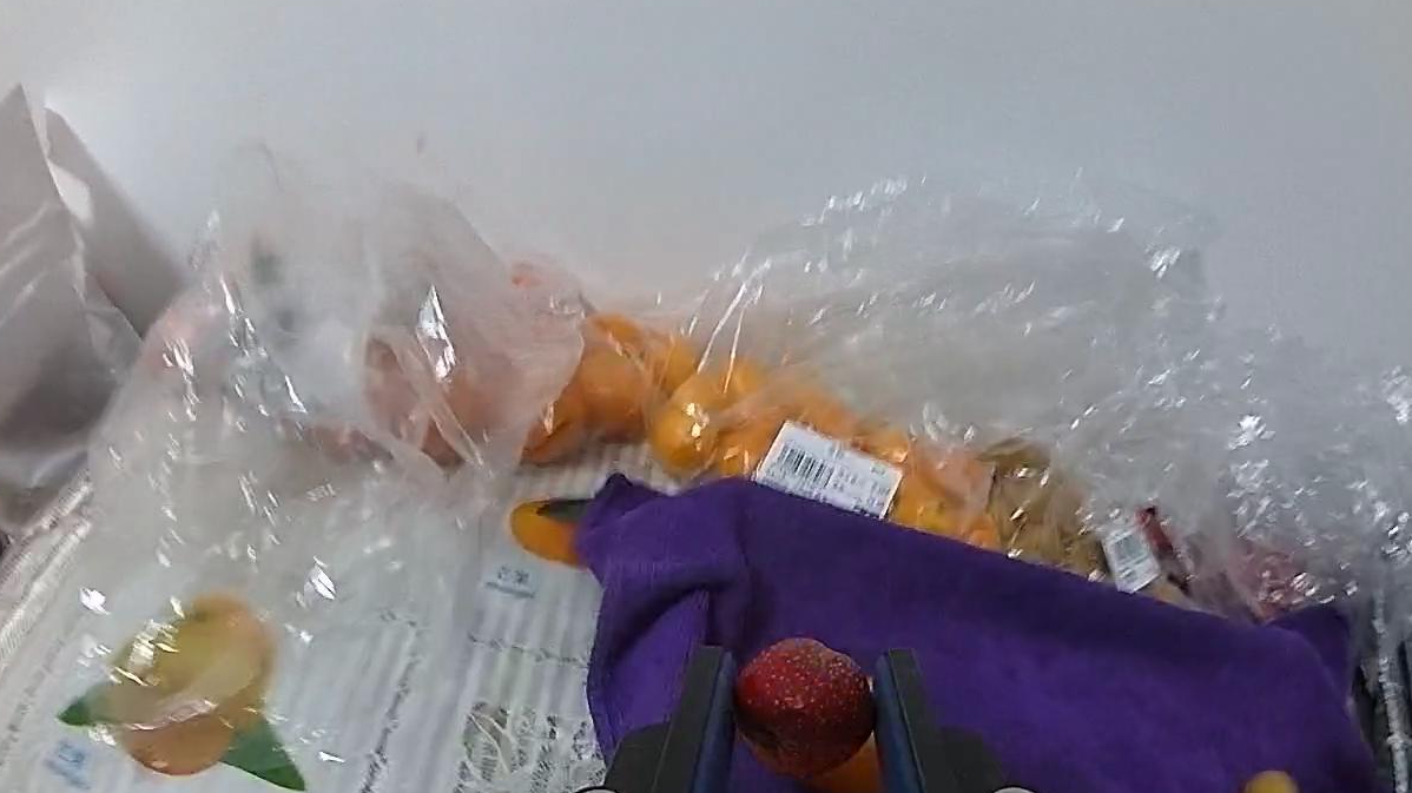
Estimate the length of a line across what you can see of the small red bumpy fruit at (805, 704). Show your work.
True size ≈ 2.3 cm
Edge pixels: (757, 753), (851, 659)
Apparent size = √((851 - 757)² + (753 - 659)²) = 133 px
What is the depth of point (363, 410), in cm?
21.3
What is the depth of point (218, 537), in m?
0.178
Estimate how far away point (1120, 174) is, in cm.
35.5
